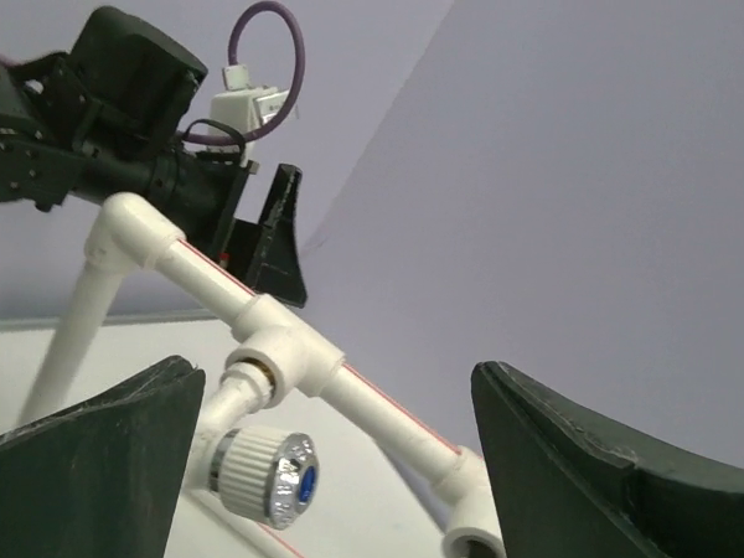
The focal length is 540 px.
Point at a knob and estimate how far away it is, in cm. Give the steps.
Position in the image: (263, 474)
Edge pixels: (213, 456), (314, 490)
Span in the image = √((314 - 213)² + (490 - 456)²) = 107 px
Actual span ≈ 4.6 cm
Depth = focal length × actual span / span in the image = 540 × 4.6 / 107 = 23.2 cm
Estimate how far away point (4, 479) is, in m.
0.063
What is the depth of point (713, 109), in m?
0.574
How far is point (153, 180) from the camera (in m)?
0.354
